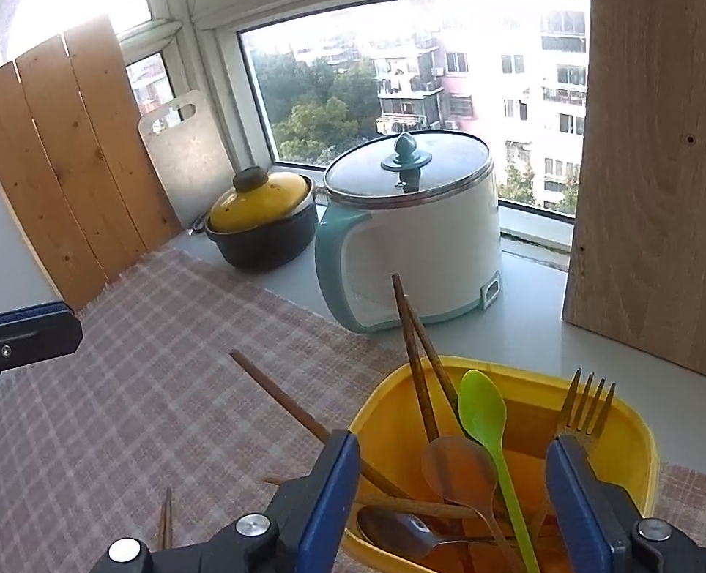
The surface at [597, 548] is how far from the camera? About 0.062 meters
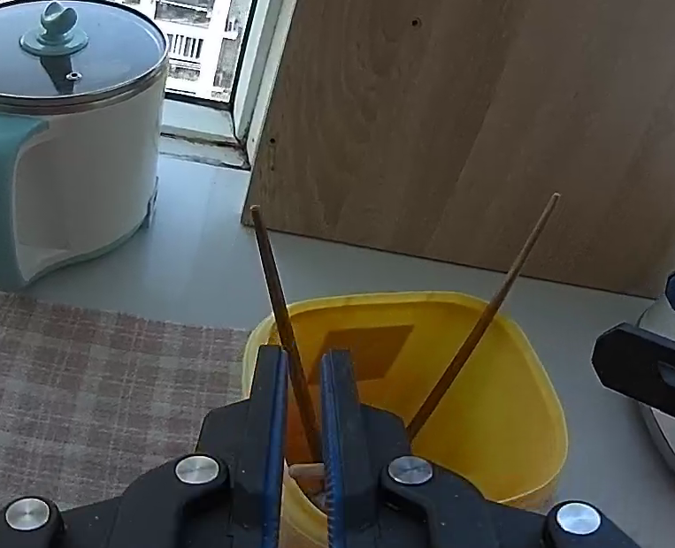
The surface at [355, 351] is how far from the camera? About 0.289 meters
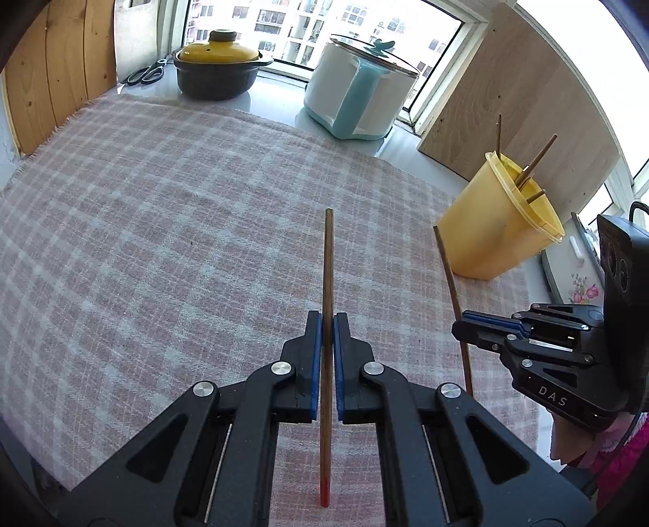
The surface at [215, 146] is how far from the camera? About 0.280 meters
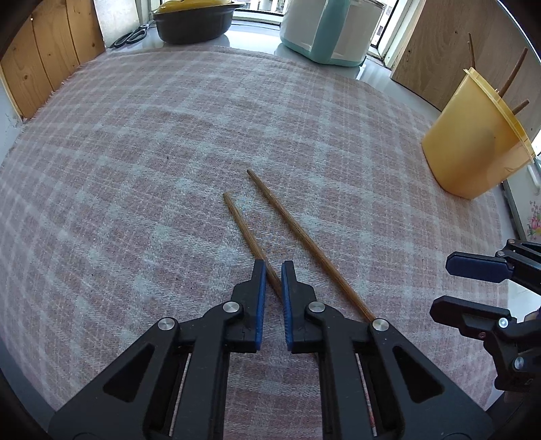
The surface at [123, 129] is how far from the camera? About 0.161 meters
